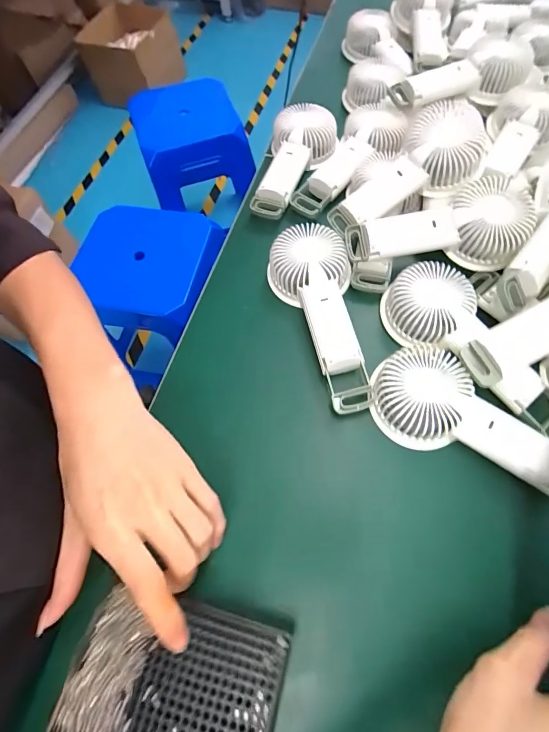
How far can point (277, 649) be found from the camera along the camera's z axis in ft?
0.900

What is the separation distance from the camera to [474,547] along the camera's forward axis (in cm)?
31.2

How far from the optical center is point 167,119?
3.420 ft

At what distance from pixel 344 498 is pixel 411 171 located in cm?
33.7

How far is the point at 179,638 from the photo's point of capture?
24.7cm

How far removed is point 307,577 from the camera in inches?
14.33

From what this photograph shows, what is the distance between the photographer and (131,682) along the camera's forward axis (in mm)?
279

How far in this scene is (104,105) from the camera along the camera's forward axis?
180.3cm

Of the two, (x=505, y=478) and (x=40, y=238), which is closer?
(x=505, y=478)

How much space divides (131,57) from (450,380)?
208.9cm

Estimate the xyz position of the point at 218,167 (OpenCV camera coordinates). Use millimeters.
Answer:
(-210, -788, 1429)

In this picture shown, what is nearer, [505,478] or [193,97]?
[505,478]

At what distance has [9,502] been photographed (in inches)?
10.32

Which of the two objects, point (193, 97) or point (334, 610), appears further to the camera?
point (193, 97)

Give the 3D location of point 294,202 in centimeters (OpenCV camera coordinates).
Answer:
(2.7, -19.6, 42.6)

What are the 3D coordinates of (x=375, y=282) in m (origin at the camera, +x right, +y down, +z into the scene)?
(0.107, -0.089, 0.372)

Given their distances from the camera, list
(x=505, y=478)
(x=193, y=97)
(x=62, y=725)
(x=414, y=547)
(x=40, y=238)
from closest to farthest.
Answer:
(x=62, y=725) < (x=505, y=478) < (x=414, y=547) < (x=40, y=238) < (x=193, y=97)

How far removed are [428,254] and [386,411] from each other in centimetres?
16.5

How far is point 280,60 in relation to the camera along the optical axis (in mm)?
1903

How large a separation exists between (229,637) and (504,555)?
0.728 feet

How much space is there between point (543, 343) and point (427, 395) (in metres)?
0.107

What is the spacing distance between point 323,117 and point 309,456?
1.345 feet

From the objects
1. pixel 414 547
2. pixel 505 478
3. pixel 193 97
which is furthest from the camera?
pixel 193 97
